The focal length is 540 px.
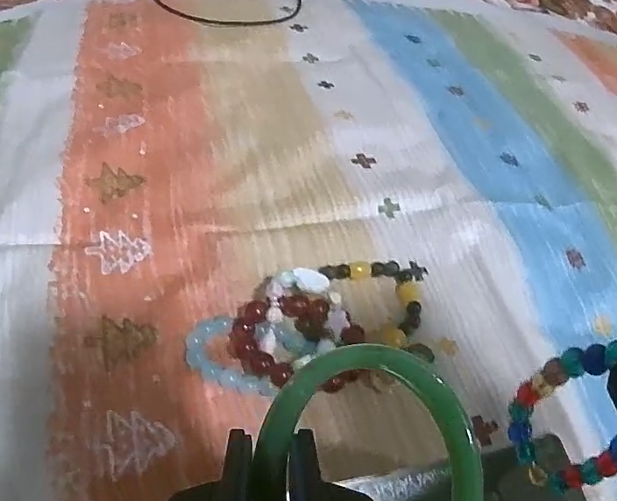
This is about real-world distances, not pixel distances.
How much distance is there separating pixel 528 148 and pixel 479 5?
1.256 feet

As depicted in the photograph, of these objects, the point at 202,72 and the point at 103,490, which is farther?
the point at 202,72

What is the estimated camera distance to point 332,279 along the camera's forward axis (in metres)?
0.34

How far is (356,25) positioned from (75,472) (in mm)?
551

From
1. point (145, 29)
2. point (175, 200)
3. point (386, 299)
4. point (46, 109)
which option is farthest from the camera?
point (145, 29)

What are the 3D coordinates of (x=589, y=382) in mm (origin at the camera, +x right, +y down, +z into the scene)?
(182, 79, 306)

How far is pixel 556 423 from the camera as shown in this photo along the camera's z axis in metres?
0.28

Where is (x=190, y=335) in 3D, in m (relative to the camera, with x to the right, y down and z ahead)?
(-0.065, 0.047, 0.290)

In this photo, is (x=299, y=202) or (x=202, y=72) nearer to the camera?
(x=299, y=202)

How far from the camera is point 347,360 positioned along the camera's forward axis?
0.13 m

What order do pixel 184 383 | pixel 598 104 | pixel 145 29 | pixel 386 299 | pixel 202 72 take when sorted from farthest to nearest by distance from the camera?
1. pixel 598 104
2. pixel 145 29
3. pixel 202 72
4. pixel 386 299
5. pixel 184 383

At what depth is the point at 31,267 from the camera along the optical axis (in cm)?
30.3

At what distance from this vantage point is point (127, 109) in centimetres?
42.6

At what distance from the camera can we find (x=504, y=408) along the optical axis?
0.950ft

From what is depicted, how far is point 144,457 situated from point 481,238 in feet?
0.89

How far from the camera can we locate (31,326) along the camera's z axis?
27.6 centimetres

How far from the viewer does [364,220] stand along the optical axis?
0.38m

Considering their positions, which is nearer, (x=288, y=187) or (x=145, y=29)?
(x=288, y=187)

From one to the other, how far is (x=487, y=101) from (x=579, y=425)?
1.156 feet

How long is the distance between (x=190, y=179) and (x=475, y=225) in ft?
0.68

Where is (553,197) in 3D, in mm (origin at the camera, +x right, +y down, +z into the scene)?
(210, -50, 429)

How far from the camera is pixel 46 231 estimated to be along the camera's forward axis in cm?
32.5

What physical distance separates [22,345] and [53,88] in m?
0.27
